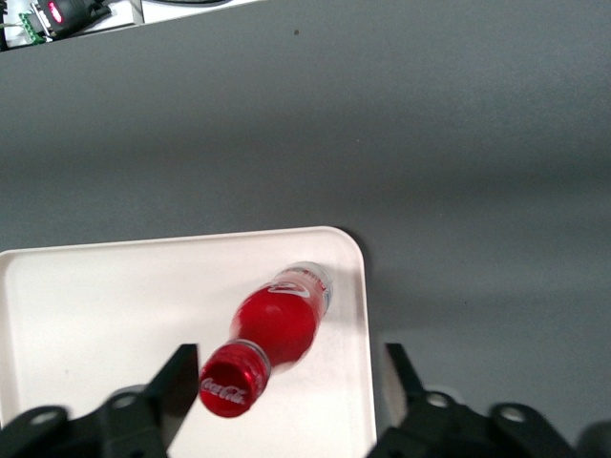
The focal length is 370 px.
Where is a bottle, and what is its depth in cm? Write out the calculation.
Location: (274, 323)
Endpoints: (237, 310), (291, 365)
Size in pixels = sqrt((291 - 237)^2 + (365 - 310)^2) = 77 px
Actual size ≈ 4.4 cm
Depth = focal length * actual size / size in pixels = 370 * 4.4 / 77 = 21.1 cm
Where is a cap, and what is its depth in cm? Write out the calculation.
Location: (234, 377)
Endpoints: (209, 408), (258, 346)
Size in pixels = sqrt((258 - 209)^2 + (408 - 346)^2) = 79 px
Actual size ≈ 3.2 cm
Depth = focal length * actual size / size in pixels = 370 * 3.2 / 79 = 15.0 cm
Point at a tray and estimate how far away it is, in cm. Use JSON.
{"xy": [96, 315], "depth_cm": 35.9}
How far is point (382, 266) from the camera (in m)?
0.325
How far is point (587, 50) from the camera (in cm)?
29.7
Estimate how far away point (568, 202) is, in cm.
30.4
